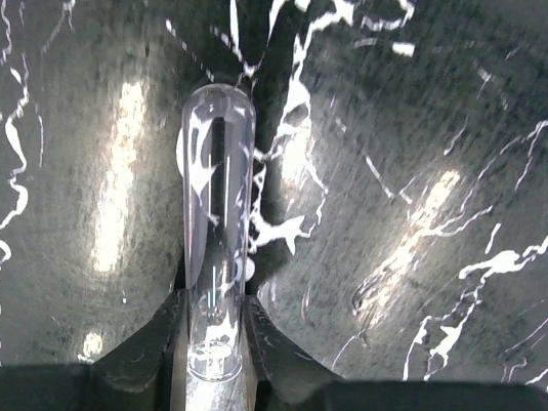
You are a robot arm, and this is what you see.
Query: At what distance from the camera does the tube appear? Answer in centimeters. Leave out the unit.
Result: 11.4
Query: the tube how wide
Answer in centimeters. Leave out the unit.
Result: 2.1
